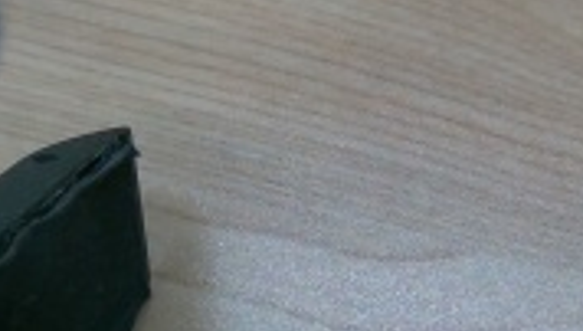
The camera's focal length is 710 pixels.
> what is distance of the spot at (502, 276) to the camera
about 9.5 cm
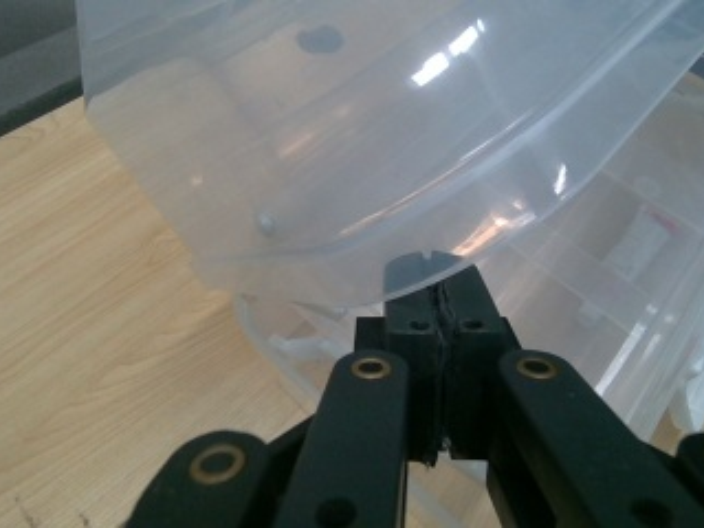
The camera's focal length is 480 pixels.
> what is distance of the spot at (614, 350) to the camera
about 32.6 cm
